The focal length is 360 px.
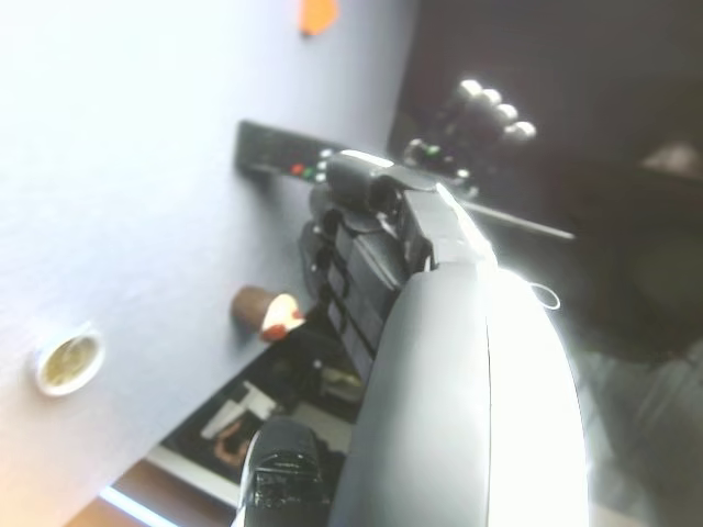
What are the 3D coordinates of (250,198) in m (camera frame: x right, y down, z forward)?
(-0.123, -0.082, 0.356)

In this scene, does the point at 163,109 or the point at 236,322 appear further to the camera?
the point at 236,322

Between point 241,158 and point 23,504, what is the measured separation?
0.996 ft

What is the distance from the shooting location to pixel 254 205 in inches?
14.38

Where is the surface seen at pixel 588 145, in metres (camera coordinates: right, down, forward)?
(0.385, -0.247, 0.652)

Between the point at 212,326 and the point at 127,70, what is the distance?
24.8 centimetres

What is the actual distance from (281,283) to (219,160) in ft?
0.707

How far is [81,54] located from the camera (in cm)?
17.6

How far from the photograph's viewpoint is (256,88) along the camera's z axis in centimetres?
30.4

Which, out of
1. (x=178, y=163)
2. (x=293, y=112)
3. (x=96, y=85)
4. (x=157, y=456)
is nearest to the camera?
(x=96, y=85)

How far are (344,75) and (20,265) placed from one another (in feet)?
1.247

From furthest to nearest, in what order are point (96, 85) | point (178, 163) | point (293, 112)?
point (293, 112), point (178, 163), point (96, 85)

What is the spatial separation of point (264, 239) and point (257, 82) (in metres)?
0.161

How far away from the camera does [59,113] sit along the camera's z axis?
17.8 centimetres

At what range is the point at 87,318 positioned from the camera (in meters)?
0.240

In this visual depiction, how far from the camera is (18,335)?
20.1cm

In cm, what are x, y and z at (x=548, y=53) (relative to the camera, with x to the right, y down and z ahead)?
(29.0, -38.3, 60.1)

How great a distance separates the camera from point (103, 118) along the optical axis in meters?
0.199

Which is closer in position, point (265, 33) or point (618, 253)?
point (265, 33)

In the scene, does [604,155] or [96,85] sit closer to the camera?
[96,85]

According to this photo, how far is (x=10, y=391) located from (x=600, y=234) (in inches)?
33.69

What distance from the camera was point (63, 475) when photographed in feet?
0.886

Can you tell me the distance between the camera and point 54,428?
0.247 m
